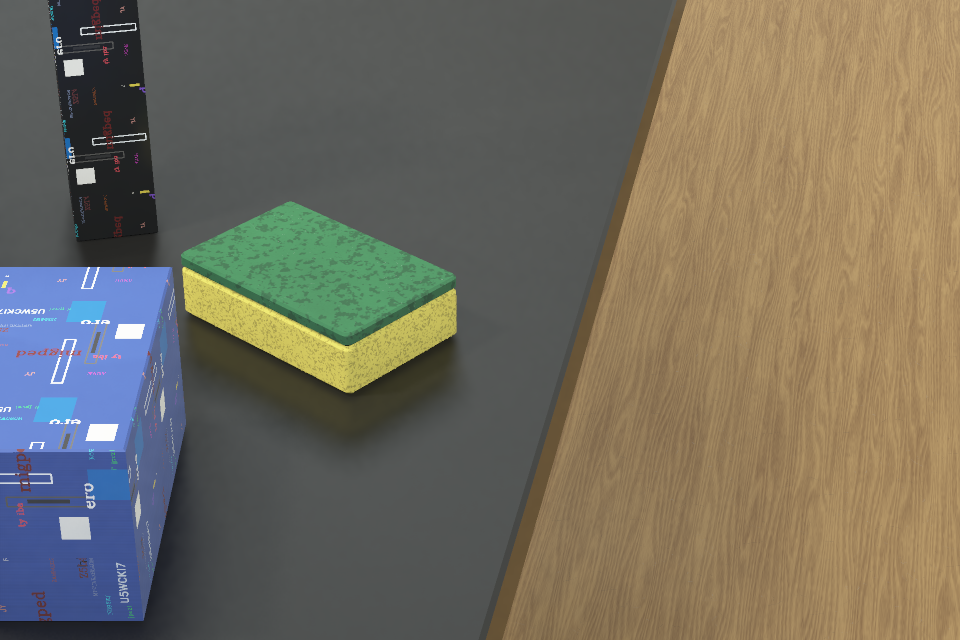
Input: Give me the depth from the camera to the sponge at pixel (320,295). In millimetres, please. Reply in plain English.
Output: It's roughly 870 millimetres from the lens.
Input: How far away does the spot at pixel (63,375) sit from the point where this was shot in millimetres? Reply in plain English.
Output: Maybe 737 millimetres.
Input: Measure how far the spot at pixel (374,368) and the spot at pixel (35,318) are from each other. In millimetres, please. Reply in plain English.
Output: It comes to 153 millimetres.
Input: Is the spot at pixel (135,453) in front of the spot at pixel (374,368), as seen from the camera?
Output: Yes
